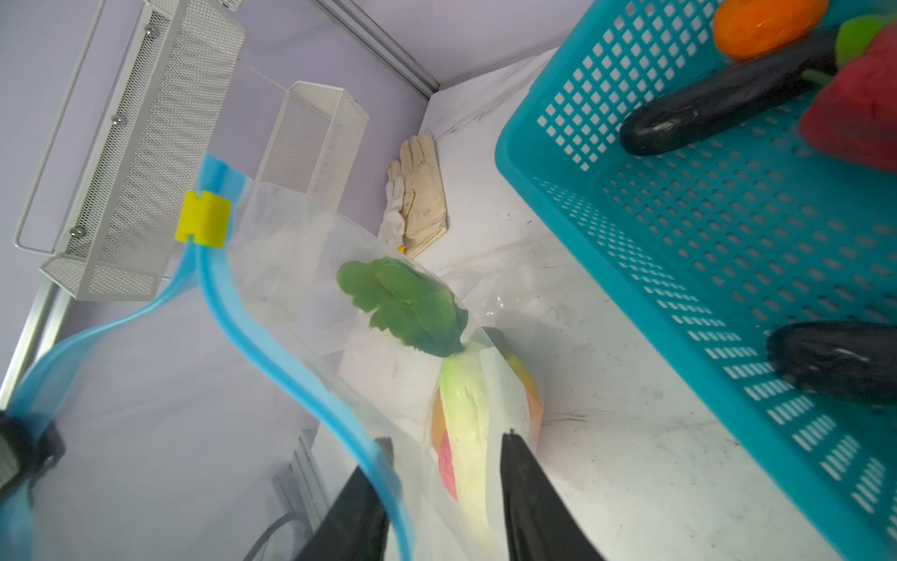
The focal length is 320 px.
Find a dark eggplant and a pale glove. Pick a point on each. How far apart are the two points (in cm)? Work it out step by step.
Dark eggplant: pixel (683, 118), depth ≈ 24.4 cm
Pale glove: pixel (425, 213), depth ≈ 53.1 cm
Offset across the image ≈ 21.8 cm
Depth offset = 53.1 - 24.4 = 28.7 cm
Straight-line distance = √(offset across the image² + depth offset²) = √(21.8² + 28.7²) = 36.0 cm
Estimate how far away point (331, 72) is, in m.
0.557
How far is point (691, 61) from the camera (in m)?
0.273
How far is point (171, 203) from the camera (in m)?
0.366
